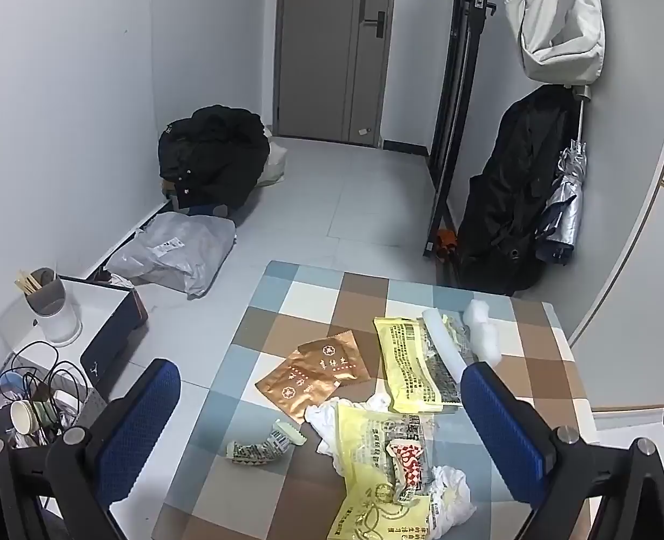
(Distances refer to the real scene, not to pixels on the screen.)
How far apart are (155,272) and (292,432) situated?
86.6cm

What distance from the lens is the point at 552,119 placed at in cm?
45.1

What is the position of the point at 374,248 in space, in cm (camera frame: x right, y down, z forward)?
(16.6, -8.3, 130.6)

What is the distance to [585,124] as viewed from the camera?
1.434ft

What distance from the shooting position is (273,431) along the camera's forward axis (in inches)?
10.75

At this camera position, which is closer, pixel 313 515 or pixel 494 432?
pixel 494 432

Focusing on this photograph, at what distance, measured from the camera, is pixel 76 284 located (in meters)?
0.72

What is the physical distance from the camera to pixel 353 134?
2.45m

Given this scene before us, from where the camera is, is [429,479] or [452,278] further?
[452,278]

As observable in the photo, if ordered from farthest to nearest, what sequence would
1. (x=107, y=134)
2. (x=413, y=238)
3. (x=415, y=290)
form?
(x=413, y=238)
(x=107, y=134)
(x=415, y=290)

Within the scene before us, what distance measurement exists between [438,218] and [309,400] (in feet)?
3.32

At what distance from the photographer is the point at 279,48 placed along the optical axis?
2090 millimetres

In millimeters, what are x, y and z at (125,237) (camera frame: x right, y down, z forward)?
(-778, -126, 1078)

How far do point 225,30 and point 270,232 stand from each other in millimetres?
1241

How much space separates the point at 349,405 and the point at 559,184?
50.1 cm

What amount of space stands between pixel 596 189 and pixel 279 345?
56.9 centimetres

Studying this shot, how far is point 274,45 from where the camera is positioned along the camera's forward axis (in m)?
2.04

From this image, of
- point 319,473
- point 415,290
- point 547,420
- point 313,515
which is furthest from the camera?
point 415,290

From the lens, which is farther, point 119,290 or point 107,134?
point 107,134

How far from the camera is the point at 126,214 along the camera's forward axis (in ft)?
3.48

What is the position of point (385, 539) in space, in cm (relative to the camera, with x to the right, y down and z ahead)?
(4.3, 20.4, 19.0)

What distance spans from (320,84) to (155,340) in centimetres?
217.7

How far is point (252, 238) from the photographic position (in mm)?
1289
